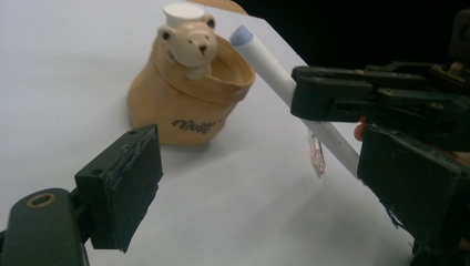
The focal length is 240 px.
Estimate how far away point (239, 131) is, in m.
0.265
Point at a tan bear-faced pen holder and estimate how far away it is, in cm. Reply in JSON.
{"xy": [180, 102], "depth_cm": 16.4}
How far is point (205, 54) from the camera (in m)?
0.137
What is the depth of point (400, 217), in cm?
7.9
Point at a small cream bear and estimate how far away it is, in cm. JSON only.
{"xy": [190, 40], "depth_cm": 13.2}
